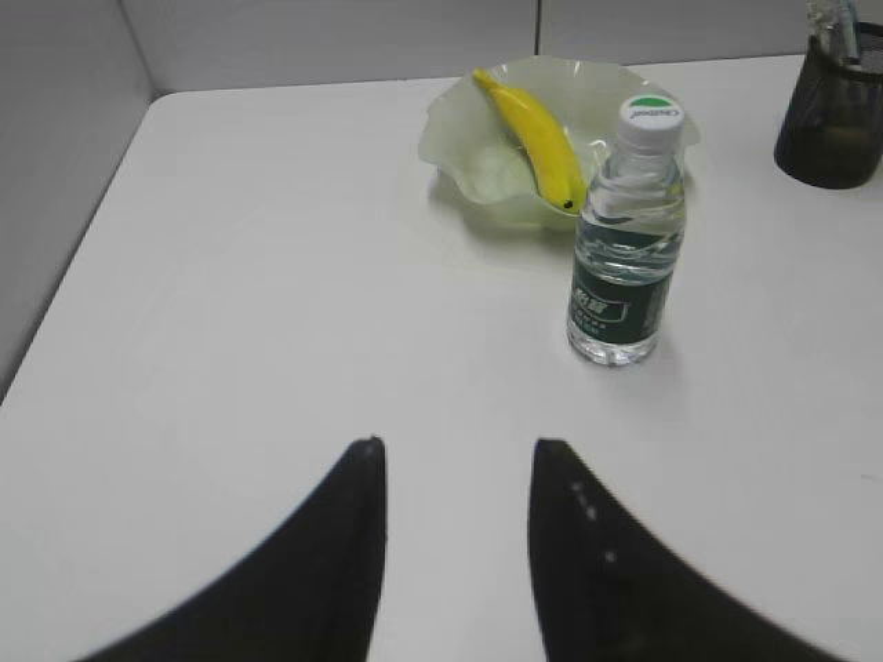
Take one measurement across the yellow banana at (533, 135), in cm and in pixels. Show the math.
Physical size ≈ 3.5 cm
Edges: (519, 144), (557, 122)
Size in pixels = √((557 - 519)² + (144 - 122)²) = 44 px
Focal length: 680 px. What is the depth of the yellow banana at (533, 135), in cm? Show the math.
Depth = focal length × physical size / size in pixels = 680 × 3.5 / 44 = 54.1 cm
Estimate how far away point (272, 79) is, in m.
0.705
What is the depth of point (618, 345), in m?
0.424
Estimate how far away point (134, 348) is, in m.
0.467
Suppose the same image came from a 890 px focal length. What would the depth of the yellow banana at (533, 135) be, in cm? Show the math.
Depth = focal length × physical size / size in pixels = 890 × 3.5 / 44 = 70.8 cm
